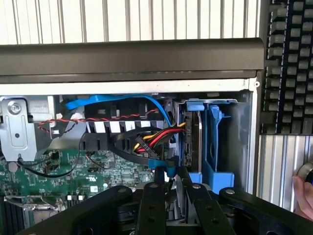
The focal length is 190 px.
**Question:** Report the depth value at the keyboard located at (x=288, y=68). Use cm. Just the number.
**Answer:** 30.0

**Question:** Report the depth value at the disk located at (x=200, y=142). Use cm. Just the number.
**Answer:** 20.2

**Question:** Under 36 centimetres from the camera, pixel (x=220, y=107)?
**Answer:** Yep.

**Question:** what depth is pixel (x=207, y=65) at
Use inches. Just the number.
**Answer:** 6.7

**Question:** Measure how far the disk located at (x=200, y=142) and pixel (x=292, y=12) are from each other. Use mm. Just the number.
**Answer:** 267

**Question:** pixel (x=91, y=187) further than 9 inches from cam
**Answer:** Yep.

